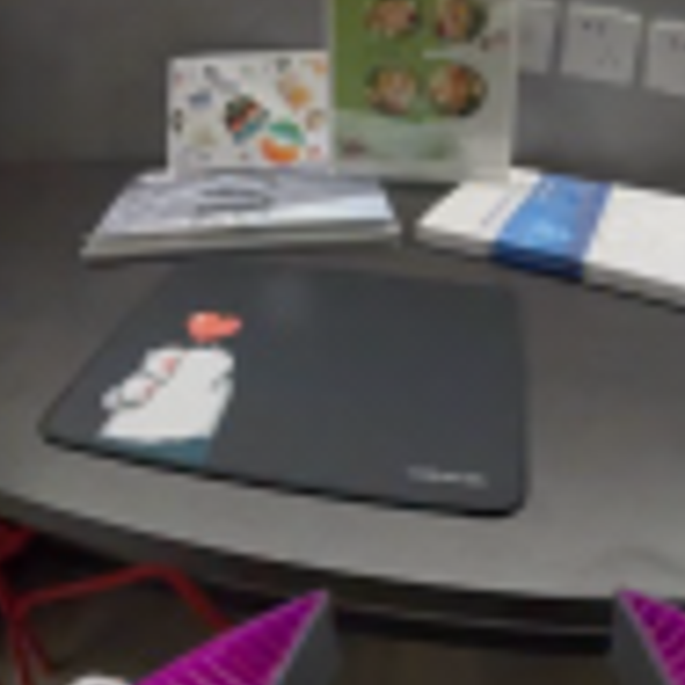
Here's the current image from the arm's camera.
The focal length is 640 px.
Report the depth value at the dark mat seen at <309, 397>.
39.0 centimeters
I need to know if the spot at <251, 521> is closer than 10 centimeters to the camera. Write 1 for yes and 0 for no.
0
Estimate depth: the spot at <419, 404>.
38.0 centimeters
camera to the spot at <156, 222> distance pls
61.1 centimeters
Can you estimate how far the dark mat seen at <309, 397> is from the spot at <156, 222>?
31.7 centimeters
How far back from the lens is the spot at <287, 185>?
69.6 centimeters
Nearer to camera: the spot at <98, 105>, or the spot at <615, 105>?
The spot at <615, 105>
